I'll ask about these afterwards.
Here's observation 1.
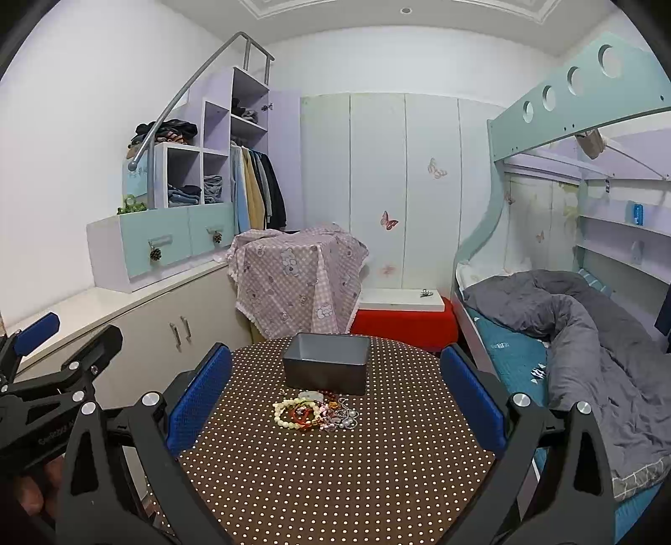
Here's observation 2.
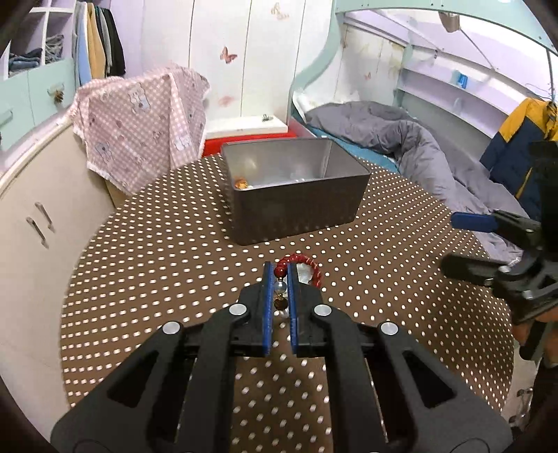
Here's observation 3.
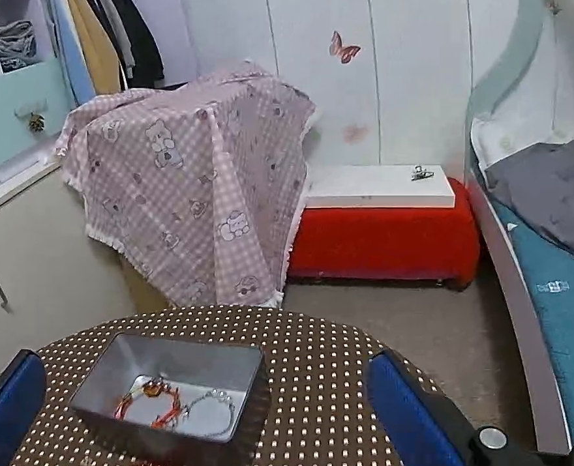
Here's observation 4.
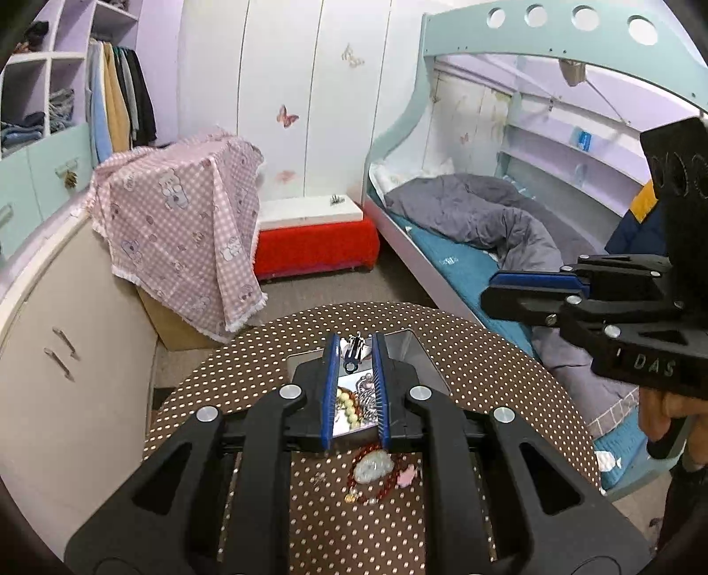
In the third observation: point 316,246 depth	150 centimeters.
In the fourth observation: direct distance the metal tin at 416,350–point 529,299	18 centimeters.
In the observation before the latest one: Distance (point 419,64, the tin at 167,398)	149 centimeters.
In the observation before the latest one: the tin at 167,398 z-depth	34 centimeters.
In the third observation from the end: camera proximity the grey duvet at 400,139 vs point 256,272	Point 256,272.
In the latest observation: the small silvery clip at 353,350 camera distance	13 centimeters.
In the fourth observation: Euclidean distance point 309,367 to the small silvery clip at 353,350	4 centimeters.
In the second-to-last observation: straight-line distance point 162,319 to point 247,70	121 centimeters.
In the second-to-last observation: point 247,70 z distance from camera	144 centimeters.
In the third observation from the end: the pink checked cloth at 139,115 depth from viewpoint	66 centimeters.
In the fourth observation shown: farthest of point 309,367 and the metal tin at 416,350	The metal tin at 416,350.
